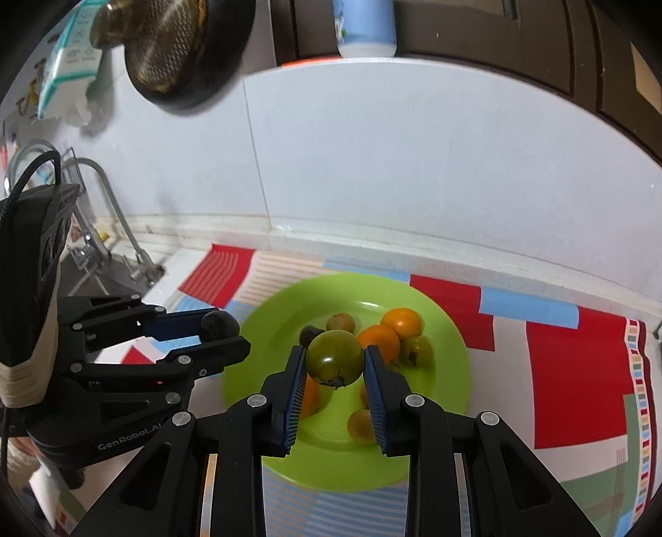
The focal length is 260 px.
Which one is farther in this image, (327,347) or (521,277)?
(521,277)

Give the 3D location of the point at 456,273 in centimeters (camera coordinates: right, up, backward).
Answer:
(13.7, 1.3, -26.5)

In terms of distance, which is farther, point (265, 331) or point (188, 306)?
point (188, 306)

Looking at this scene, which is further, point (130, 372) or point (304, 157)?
point (304, 157)

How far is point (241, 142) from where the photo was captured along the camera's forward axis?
250 mm

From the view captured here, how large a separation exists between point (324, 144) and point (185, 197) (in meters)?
0.253

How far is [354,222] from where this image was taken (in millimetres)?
286

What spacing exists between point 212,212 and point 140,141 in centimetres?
19.7

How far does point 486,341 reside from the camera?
22.7cm

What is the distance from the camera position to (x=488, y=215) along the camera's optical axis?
222 mm

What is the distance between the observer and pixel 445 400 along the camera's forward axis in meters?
0.177

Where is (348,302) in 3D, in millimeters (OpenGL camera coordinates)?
(15, -20, -266)

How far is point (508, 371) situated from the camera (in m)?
0.199

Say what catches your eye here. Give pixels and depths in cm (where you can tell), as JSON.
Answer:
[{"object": "green plate", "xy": [447, 371], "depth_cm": 19.5}, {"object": "colourful mat", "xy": [570, 371]}, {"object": "dark pan", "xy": [190, 54]}, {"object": "tap", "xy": [119, 212]}, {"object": "small green tomato", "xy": [417, 350], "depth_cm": 19.9}, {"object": "bottle", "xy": [364, 29]}]

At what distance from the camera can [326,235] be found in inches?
12.01

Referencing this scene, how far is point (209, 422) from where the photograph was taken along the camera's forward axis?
0.066m

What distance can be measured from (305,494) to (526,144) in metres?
0.347

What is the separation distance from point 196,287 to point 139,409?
0.256m
